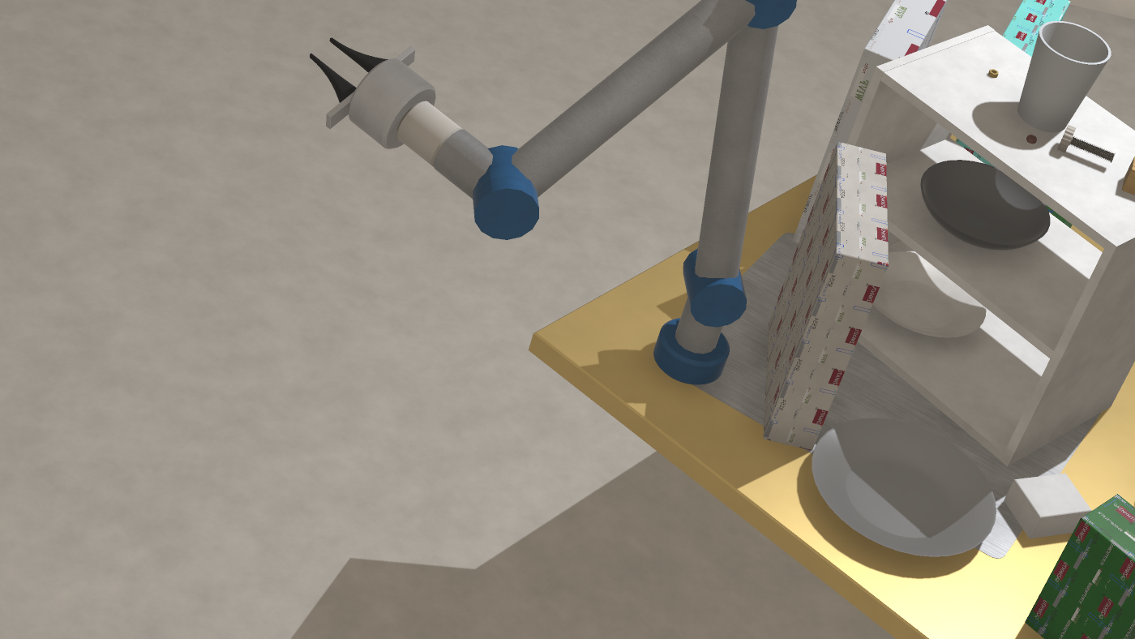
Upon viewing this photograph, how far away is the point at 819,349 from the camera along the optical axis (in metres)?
2.311

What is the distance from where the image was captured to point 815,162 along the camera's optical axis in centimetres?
430.1

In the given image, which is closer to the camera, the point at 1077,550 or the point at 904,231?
the point at 1077,550

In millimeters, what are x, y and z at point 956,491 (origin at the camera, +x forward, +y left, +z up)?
(2393, -422, -186)

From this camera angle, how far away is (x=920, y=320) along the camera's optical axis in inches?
102.30

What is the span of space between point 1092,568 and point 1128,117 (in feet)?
8.821

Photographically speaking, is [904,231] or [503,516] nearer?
[904,231]

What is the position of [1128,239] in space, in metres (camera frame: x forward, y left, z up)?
(2.270, -0.578, 0.082)

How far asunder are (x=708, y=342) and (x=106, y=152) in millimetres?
1729

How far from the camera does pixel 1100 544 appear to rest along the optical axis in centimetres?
216.9

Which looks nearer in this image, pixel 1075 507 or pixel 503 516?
pixel 1075 507

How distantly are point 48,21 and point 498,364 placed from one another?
1140mm

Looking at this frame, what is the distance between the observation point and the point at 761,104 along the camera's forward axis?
2218 mm

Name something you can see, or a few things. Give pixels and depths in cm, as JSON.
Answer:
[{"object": "plate", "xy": [904, 487], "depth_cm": 238.4}, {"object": "bolt", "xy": [1082, 145], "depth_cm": 235.9}]

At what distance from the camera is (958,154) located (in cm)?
260.9

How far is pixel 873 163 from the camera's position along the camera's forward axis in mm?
2370

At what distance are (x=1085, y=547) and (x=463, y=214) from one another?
191.9 centimetres

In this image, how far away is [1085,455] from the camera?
2.504 m
